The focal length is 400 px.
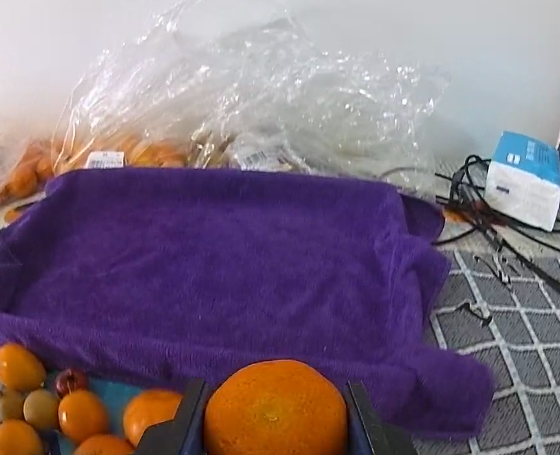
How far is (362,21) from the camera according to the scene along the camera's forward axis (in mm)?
432

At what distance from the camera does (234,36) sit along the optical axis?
1.398 feet

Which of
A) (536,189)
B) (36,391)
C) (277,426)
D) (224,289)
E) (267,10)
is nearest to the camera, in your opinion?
(277,426)

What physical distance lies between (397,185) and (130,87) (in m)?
0.32

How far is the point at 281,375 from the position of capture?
3.85 inches

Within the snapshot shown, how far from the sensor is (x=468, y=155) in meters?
0.52

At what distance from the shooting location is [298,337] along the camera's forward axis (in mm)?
255

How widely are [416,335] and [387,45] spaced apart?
0.37 meters

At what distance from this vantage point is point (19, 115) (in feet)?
1.56

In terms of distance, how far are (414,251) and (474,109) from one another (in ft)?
1.08

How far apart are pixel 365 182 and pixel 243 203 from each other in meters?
0.11

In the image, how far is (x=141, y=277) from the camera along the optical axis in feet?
0.98

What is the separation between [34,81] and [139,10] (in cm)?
17.9

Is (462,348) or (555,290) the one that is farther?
(555,290)

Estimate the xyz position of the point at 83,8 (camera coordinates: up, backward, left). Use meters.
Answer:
(0.287, -0.408, 0.242)

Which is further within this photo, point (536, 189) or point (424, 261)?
point (536, 189)

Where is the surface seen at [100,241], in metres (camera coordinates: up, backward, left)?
(-0.008, -0.340, 0.164)

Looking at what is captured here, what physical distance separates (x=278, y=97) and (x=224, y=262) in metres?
0.21

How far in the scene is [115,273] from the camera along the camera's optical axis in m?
0.30

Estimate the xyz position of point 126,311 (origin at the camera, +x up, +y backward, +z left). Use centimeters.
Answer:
(-5.9, -27.2, 11.2)

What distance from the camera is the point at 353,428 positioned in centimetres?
8.7

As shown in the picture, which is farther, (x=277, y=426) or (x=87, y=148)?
(x=87, y=148)

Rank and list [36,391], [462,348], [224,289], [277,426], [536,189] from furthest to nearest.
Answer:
1. [536,189]
2. [224,289]
3. [462,348]
4. [36,391]
5. [277,426]
